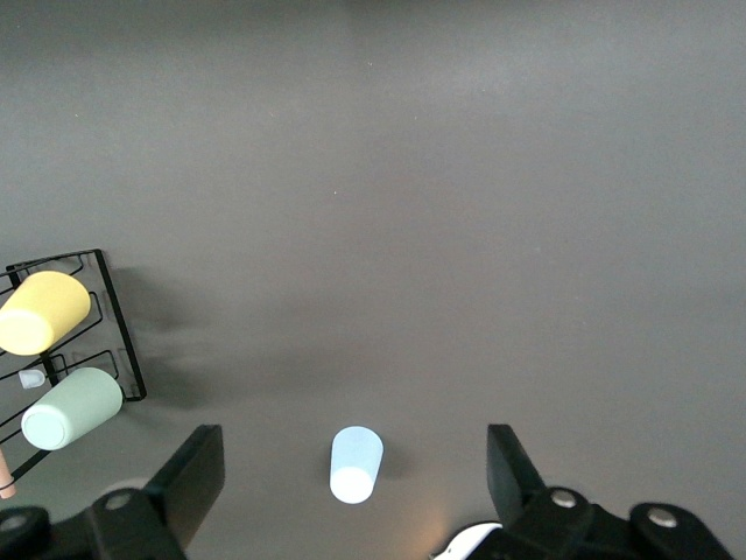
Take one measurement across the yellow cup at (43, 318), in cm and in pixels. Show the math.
True size ≈ 7.1 cm
Opposite edges: (16, 291), (61, 336)
Size in the image = √((61 − 16)² + (336 − 291)²) = 64 px
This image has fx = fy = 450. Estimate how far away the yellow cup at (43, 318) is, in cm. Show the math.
Distance from the camera = focal length × true size ÷ size in the image = 450 × 7.1 ÷ 64 = 49.9 cm
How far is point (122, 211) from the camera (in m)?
0.594
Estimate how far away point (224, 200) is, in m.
0.583
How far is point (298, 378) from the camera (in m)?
0.650
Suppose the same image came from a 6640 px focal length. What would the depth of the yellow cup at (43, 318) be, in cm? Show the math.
Distance from the camera = focal length × true size ÷ size in the image = 6640 × 7.1 ÷ 64 = 736.6 cm
